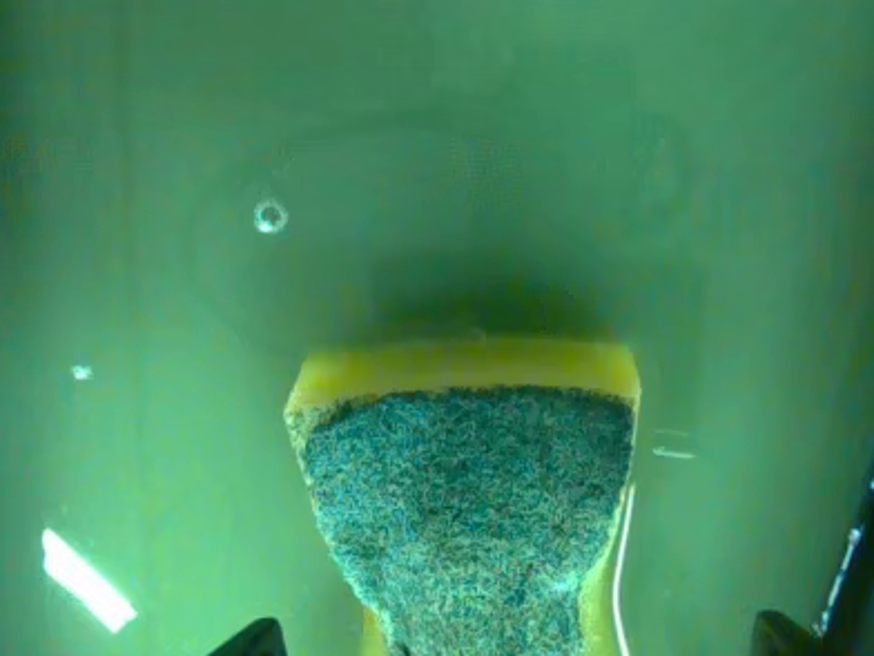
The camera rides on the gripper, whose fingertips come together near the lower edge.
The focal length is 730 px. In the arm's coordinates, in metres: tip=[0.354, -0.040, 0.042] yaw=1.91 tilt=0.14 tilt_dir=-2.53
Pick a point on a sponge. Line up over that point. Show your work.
Sponge: pixel (464, 438)
Going straight down, the gripper lands at: (522, 574)
Gap right in the image ≈ -0.009 m
Gap up in the image ≈ 0.022 m
Image right, in the arm's axes = (cos(yaw), sin(yaw)) = (cos(1.91), sin(1.91)) = (-0.333, 0.943)
Image up, in the arm's axes = (-sin(yaw), cos(yaw)) = (-0.943, -0.333)
Move = gap right × image right + gap up × image up = -0.009 × (-0.333, 0.943) + 0.022 × (-0.943, -0.333) = (-0.018, -0.016) m
Target = tip + move = (0.354, -0.040) + (-0.018, -0.016) = (0.336, -0.056) m
Length of the move = √((-0.018)² + (-0.016)²) = 0.024 m
Lined up already (within 0.02 m)? 0.024 ≥ 0.02, so no
